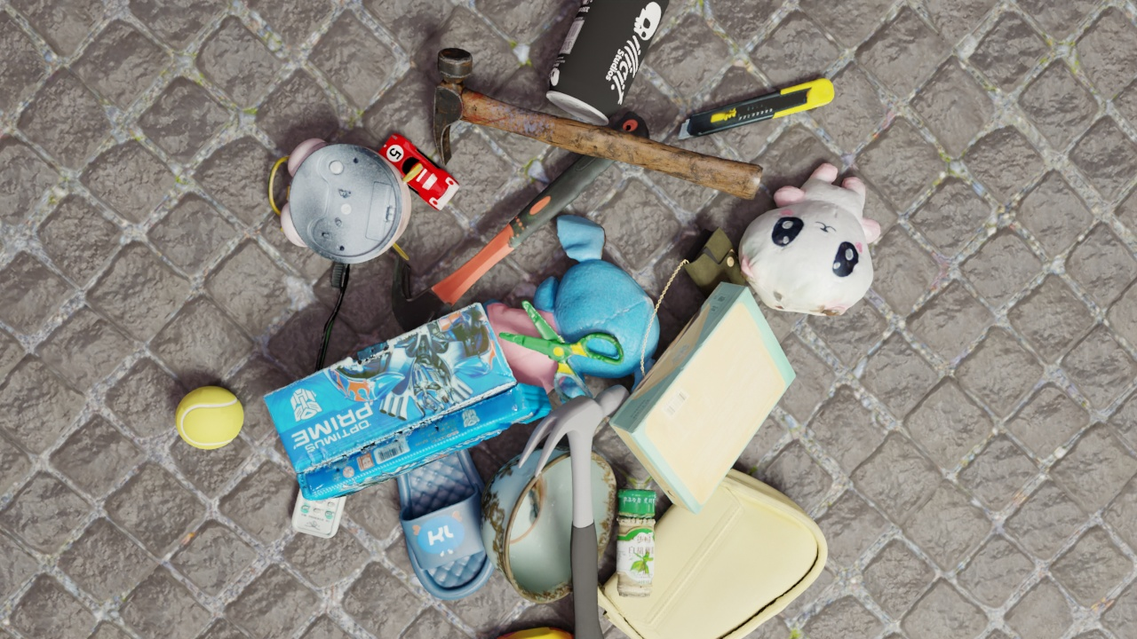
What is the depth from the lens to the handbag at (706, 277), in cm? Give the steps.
Edge pixels: (650, 318), (745, 280)
Actual span parallel to the image plane ≈ 10.5 cm
Apparent span = √((745 - 650)² + (318 - 280)²) = 102 px
Focal length ≈ 820 px
Depth = focal length · actual span / apparent span = 820 · 10.5 / 102 = 84.4 cm
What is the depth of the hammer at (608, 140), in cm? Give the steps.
Edge pixels: (433, 129), (763, 170)
Actual span parallel to the image plane ≈ 32.9 cm
Apparent span = √((763 - 433)² + (170 - 129)²) = 333 px
Depth = focal length · actual span / apparent span = 820 · 32.9 / 333 = 81.0 cm
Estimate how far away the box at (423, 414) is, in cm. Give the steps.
Edge pixels: (303, 492), (543, 390)
Actual span parallel to the image plane ≈ 25.6 cm
Apparent span = √((543 - 303)² + (492 - 390)²) = 261 px
Depth = focal length · actual span / apparent span = 820 · 25.6 / 261 = 80.4 cm
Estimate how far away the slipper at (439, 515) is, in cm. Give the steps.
Edge pixels: (435, 459), (453, 600)
Actual span parallel to the image plane ≈ 15.3 cm
Apparent span = √((453 - 435)² + (600 - 459)²) = 142 px
Depth = focal length · actual span / apparent span = 820 · 15.3 / 142 = 88.4 cm
